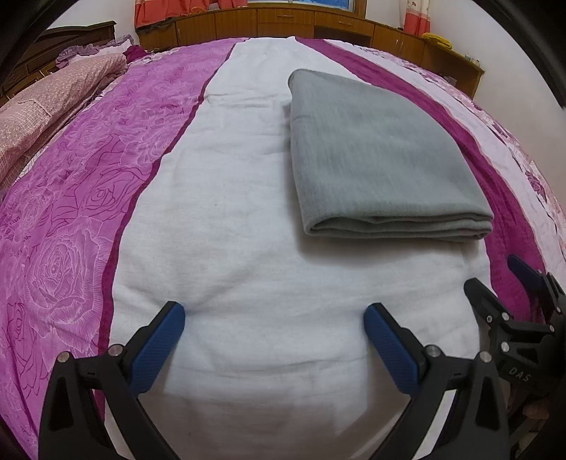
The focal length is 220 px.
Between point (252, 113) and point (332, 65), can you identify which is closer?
point (252, 113)

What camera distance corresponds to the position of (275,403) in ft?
0.233

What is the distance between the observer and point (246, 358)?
0.080 metres

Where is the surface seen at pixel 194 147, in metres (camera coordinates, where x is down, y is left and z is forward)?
(-0.085, 0.071, 0.171)

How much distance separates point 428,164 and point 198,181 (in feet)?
0.542

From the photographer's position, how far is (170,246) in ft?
0.366

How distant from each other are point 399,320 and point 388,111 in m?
0.172

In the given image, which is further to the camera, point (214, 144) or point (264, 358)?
point (214, 144)

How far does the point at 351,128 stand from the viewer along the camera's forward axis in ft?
0.433

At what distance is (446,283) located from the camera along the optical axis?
0.101 meters

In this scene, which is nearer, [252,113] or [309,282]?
[309,282]

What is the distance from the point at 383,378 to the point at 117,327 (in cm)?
13.3

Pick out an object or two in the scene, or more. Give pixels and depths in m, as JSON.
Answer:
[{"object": "pants", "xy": [381, 156], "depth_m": 0.119}, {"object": "bed", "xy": [230, 248], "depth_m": 0.111}]

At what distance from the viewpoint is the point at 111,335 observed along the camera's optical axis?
8.0 cm

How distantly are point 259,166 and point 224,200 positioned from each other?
3.9 centimetres

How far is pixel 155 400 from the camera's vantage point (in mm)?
69

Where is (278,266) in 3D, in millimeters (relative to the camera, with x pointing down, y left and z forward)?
(12, -3, 106)

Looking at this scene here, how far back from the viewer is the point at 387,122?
0.465ft
